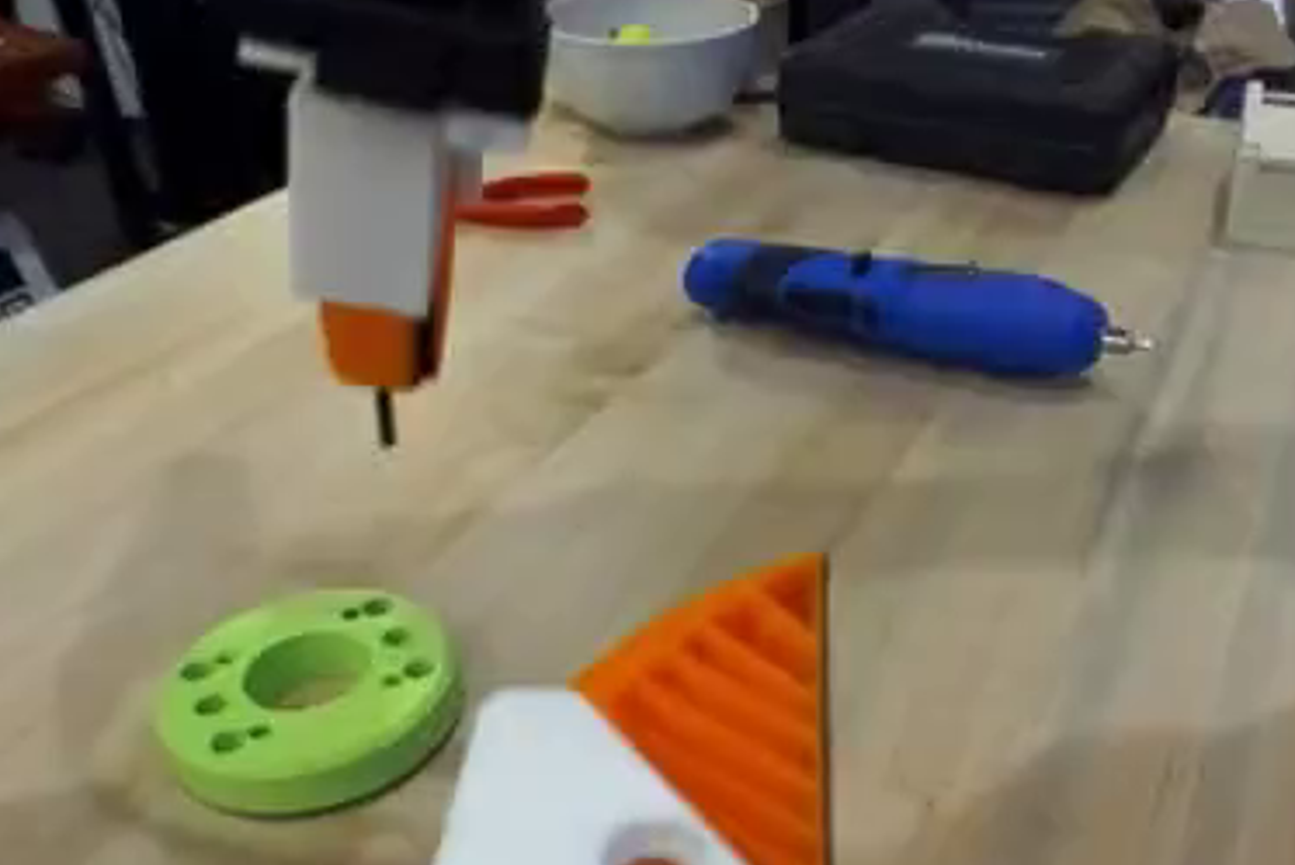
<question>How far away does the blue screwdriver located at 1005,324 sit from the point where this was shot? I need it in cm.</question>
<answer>57.0</answer>
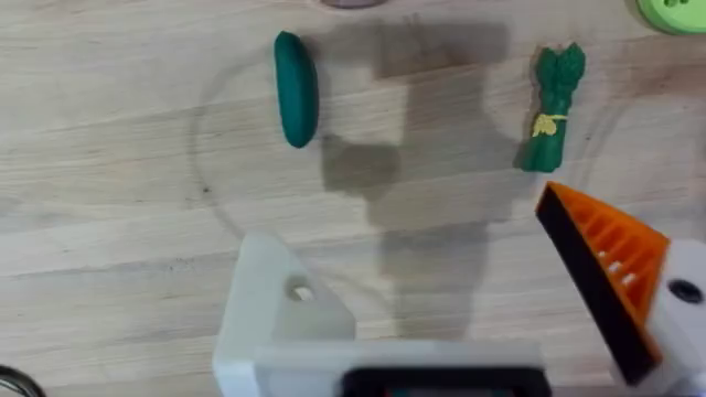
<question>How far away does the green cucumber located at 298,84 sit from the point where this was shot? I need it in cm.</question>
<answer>33.2</answer>
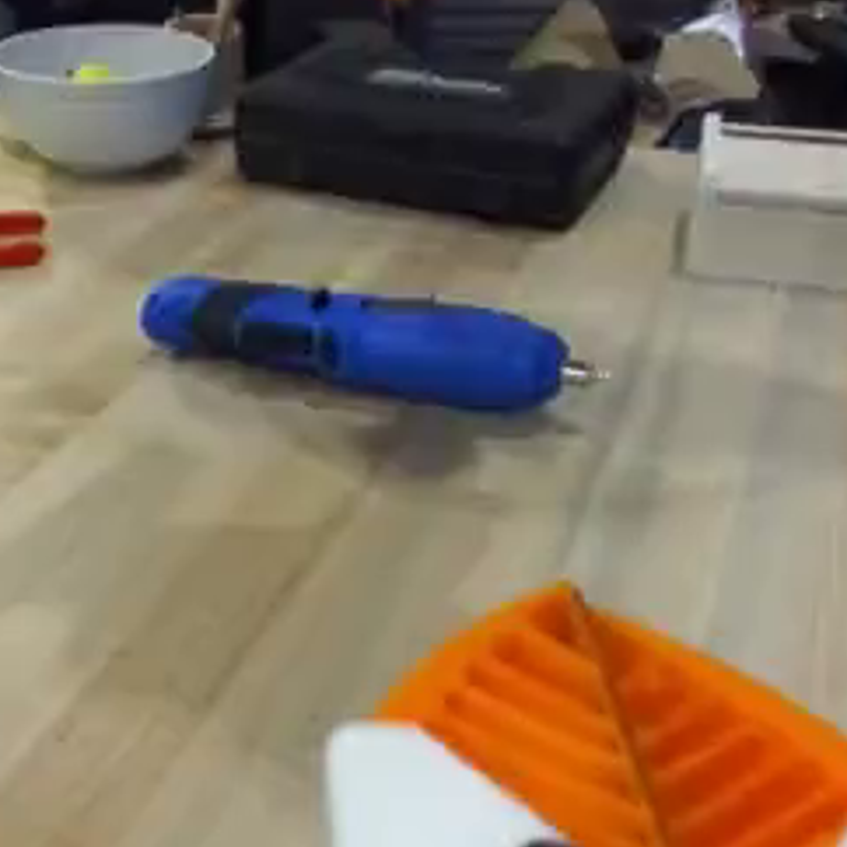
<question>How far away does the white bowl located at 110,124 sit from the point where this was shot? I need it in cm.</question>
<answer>82.1</answer>
